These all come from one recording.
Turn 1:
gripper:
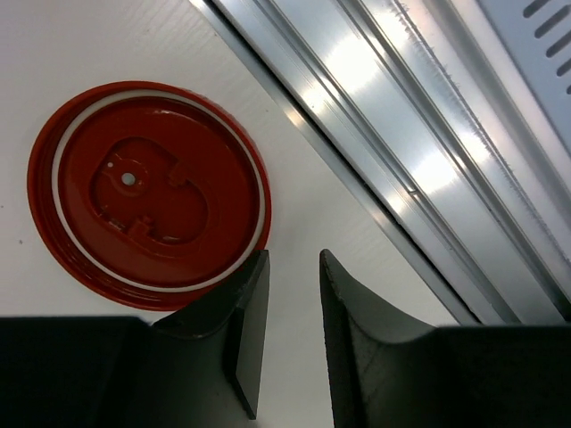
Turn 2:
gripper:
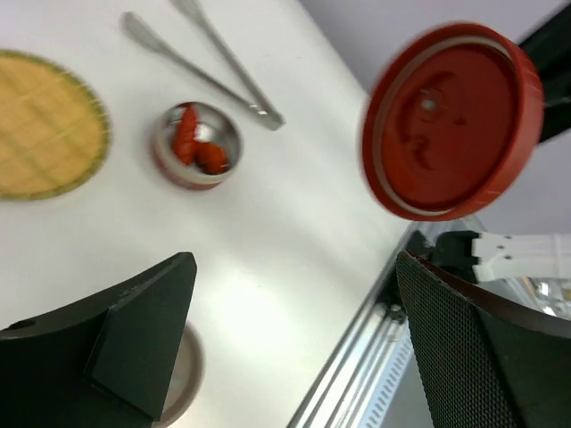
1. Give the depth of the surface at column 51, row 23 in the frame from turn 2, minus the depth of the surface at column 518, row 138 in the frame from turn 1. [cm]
26.4 cm
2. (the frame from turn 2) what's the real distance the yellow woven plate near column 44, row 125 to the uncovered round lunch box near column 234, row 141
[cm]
22.5 cm
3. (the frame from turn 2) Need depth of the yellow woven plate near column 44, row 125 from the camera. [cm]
39.6 cm
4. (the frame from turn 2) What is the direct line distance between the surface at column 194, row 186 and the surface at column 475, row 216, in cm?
70.5 cm
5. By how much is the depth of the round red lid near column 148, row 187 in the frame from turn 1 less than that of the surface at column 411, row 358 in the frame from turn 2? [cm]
43.6 cm
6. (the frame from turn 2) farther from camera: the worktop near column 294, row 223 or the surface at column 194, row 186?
the worktop near column 294, row 223
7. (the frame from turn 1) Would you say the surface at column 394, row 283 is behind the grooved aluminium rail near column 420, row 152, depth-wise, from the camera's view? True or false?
true
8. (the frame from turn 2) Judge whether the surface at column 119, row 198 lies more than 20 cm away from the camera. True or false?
true
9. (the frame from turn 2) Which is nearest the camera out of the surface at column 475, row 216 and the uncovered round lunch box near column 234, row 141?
the uncovered round lunch box near column 234, row 141
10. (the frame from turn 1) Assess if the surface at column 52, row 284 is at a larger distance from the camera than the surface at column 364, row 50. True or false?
true
